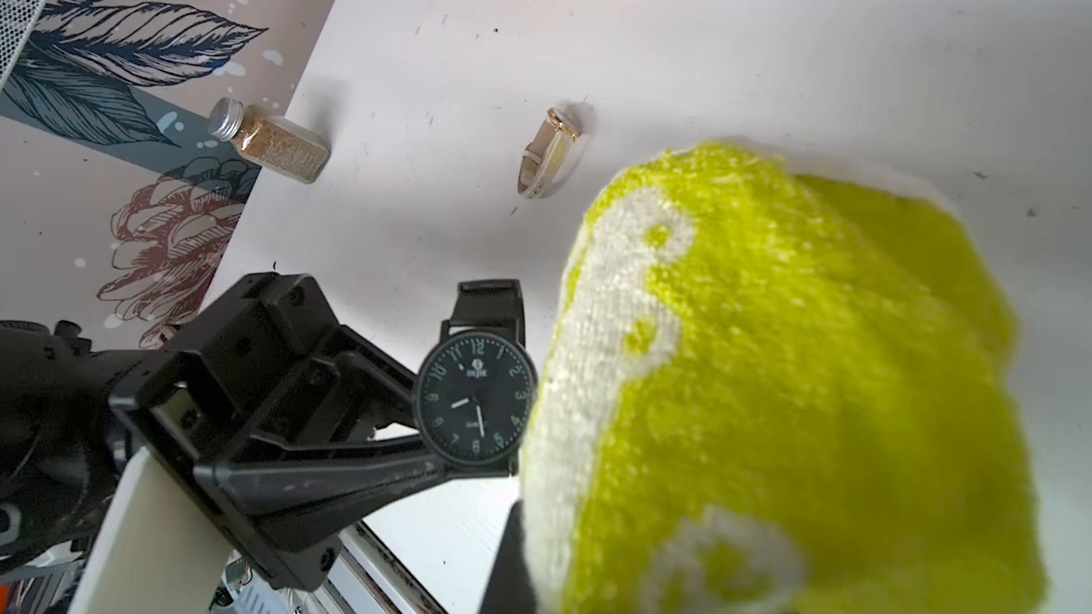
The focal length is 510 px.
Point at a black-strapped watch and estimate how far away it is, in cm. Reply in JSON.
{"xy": [477, 372], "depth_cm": 15.7}
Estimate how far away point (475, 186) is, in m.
0.482
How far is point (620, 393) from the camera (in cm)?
7.3
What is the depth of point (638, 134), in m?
0.407
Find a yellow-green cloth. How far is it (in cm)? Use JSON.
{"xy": [804, 307], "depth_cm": 7.4}
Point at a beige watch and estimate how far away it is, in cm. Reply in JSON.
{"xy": [542, 158], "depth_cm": 44.2}
